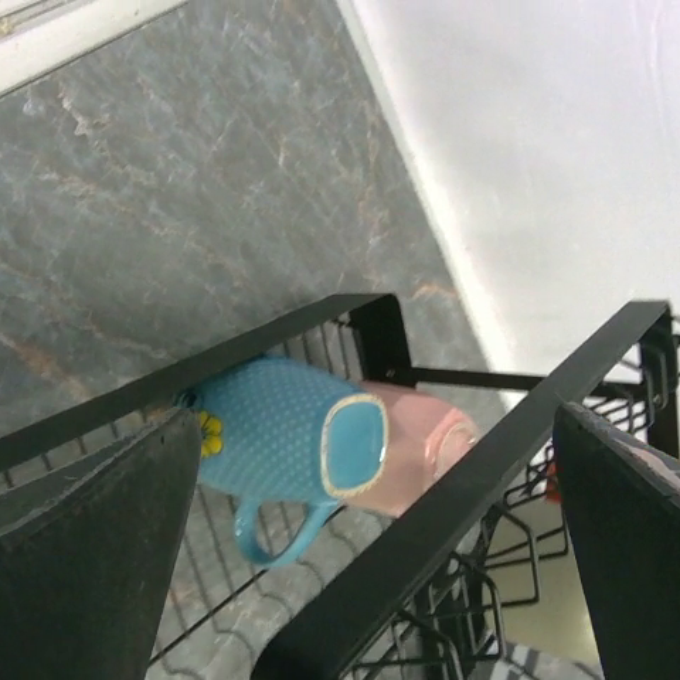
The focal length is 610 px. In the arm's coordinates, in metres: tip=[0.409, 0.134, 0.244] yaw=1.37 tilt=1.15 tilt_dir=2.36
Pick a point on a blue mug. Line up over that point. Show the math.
Blue mug: pixel (293, 428)
Going straight down, the gripper lands at: (6, 379)
Error right in the image ≈ 0.083 m
Error up in the image ≈ -0.023 m
Image right, in the arm's axes = (cos(yaw), sin(yaw)) = (cos(1.37), sin(1.37)) = (0.199, 0.980)
Image up, in the arm's axes = (-sin(yaw), cos(yaw)) = (-0.980, 0.199)
Move = error right × image right + error up × image up = 0.083 × (0.199, 0.980) + (-0.023) × (-0.980, 0.199) = (0.039, 0.077) m
New position = tip + move = (0.409, 0.134) + (0.039, 0.077) = (0.448, 0.211) m
Distance to move = √(0.039² + 0.077²) = 0.086 m
Already lined up (within 0.02 m)? 0.086 ≥ 0.02, so no
